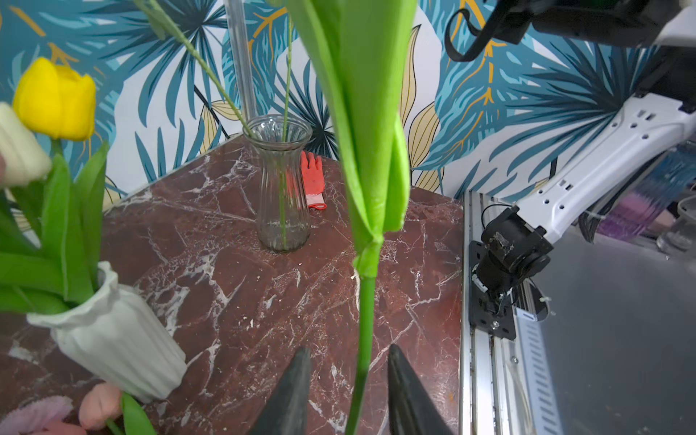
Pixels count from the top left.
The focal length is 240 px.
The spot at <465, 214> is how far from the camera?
about 63.1 centimetres
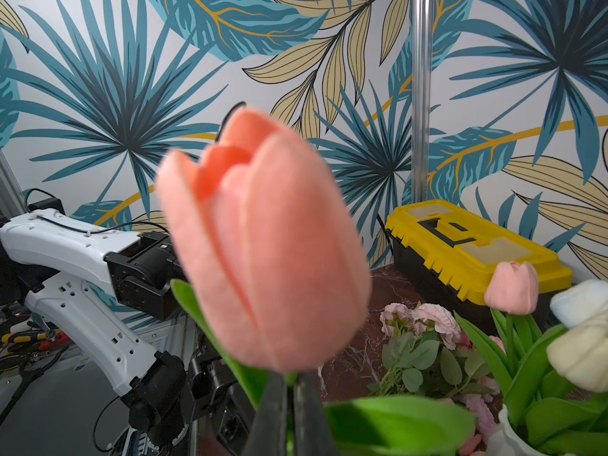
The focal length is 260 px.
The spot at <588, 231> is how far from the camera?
about 49.3 centimetres
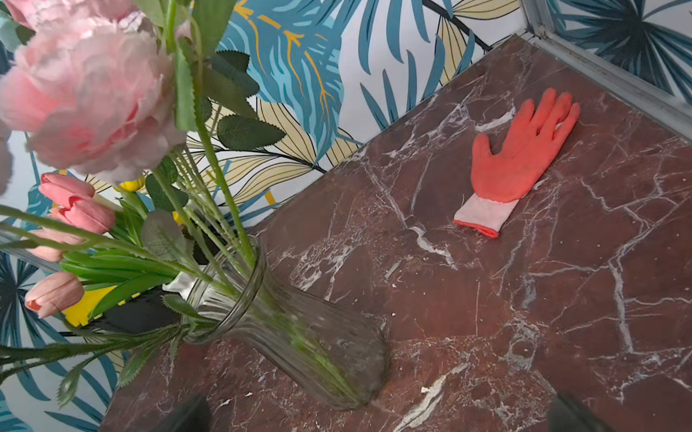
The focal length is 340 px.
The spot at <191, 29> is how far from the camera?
about 20.2 centimetres
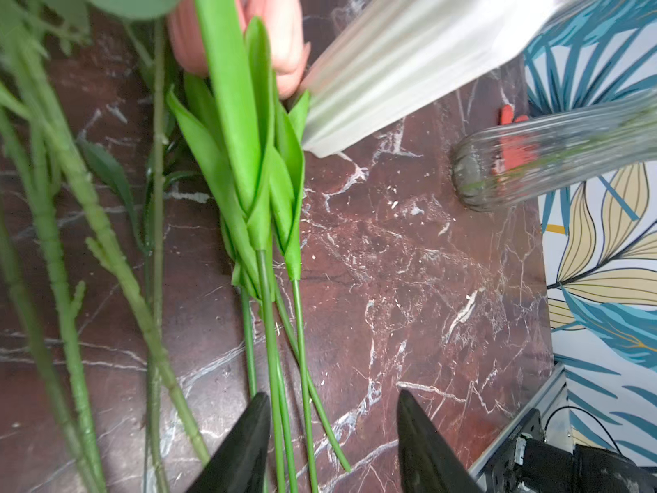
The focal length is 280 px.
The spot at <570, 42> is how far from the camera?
about 59.9 centimetres
